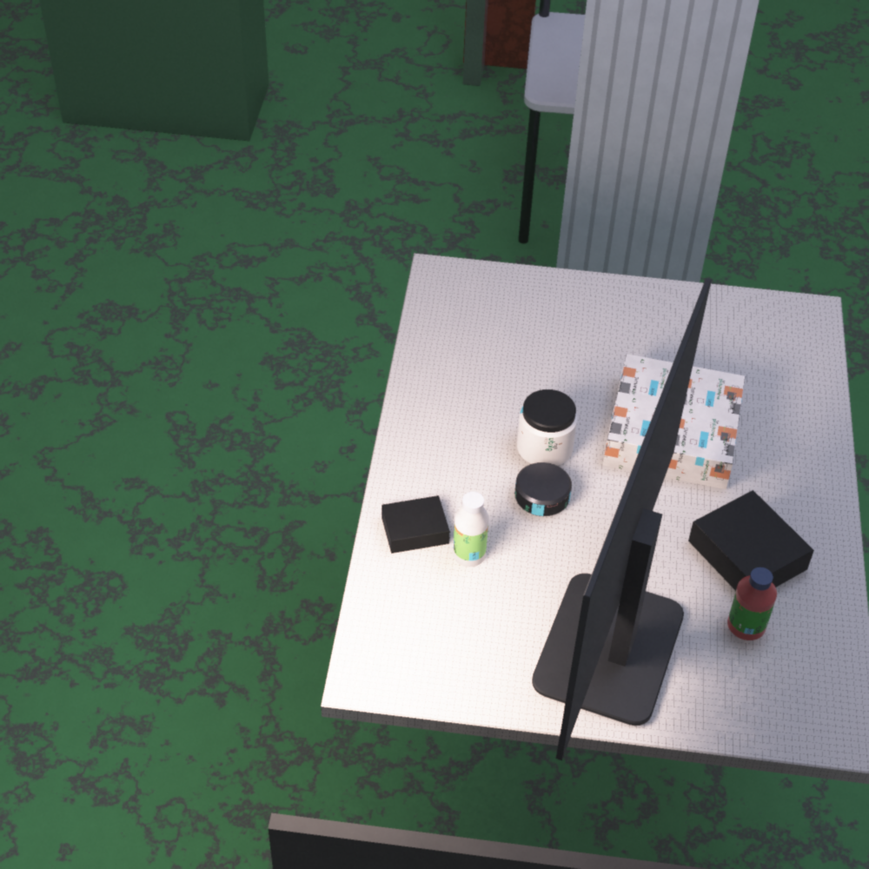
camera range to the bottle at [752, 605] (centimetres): 205
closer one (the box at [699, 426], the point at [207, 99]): box at [699, 426]
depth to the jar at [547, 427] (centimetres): 225
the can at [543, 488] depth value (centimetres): 224
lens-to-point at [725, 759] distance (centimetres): 199
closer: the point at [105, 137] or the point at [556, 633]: point at [556, 633]
